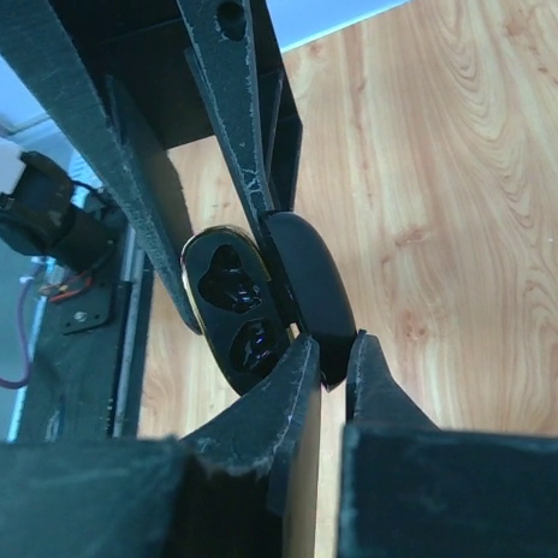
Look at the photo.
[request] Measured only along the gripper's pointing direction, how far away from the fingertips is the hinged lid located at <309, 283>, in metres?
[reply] ~0.007 metres.
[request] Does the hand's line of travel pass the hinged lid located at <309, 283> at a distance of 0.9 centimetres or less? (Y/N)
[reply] N.
